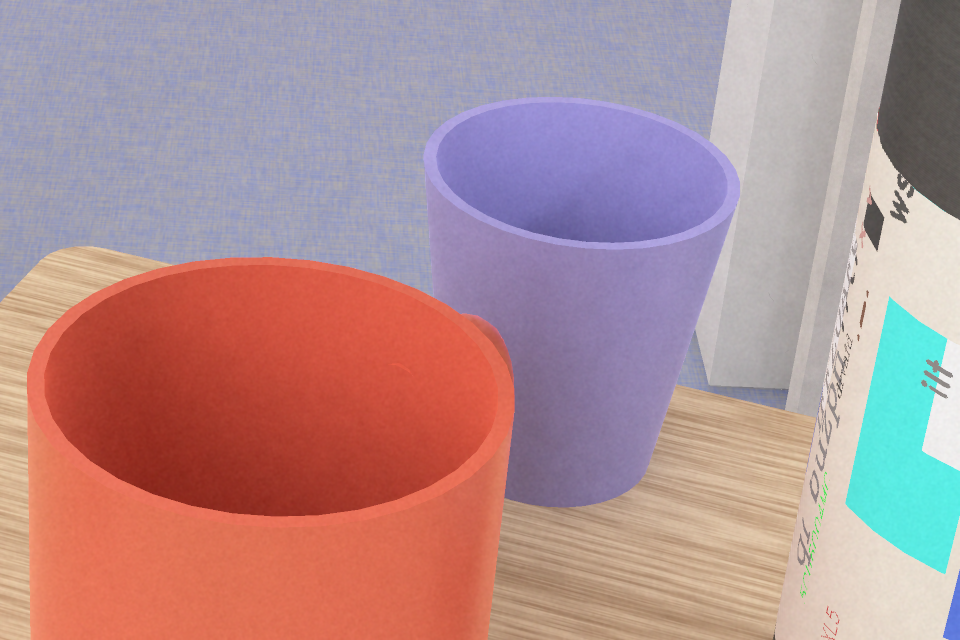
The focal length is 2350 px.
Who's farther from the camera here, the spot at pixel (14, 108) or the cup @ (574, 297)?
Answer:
The spot at pixel (14, 108)
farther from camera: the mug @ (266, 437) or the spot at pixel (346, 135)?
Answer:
The spot at pixel (346, 135)
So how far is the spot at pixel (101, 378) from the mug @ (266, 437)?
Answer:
4.3 cm
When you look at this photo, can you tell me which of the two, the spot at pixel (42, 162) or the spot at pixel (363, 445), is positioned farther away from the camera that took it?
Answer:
The spot at pixel (42, 162)
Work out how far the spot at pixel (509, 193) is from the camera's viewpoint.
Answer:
58.7 cm
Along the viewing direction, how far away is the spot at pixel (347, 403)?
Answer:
47.0 cm
